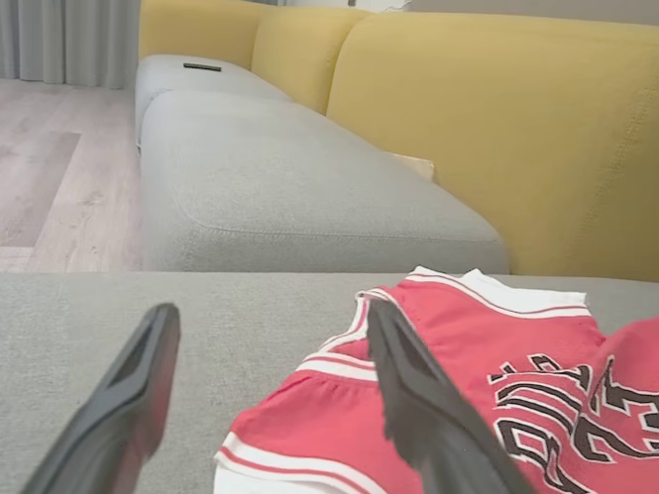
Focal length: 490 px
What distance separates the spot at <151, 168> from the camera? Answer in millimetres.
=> Looks like 968 mm.
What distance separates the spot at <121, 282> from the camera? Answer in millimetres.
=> Looks like 399 mm.
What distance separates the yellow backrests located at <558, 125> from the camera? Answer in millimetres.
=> Looks like 820 mm.
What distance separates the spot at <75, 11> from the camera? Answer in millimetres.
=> Looks like 3086 mm.
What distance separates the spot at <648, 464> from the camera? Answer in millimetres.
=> Looks like 278 mm.
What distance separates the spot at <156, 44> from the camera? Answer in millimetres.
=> Looks like 2628 mm.
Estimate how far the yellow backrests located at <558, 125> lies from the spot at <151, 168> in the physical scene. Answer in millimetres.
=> It comes to 740 mm.
